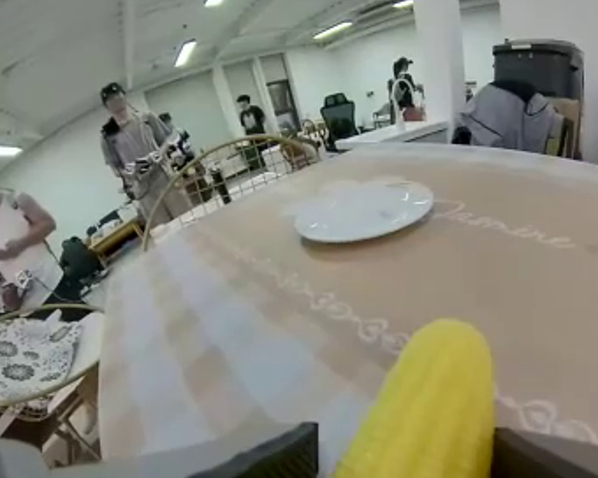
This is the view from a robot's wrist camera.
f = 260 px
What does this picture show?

A gripper's camera looks across a table in a white-walled room, with a yellow object at the gripper and several people in the background.

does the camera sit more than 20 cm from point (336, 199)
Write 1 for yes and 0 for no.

1

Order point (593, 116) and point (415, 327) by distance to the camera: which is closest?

point (415, 327)

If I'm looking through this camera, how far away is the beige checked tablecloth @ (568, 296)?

10.1 cm

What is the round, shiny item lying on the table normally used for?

It is normally used for serving or holding food.

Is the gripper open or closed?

Partly open, around an object

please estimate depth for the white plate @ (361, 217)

27.8 cm

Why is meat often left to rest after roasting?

Resting helps the meat keep more of its juices when it is cut.

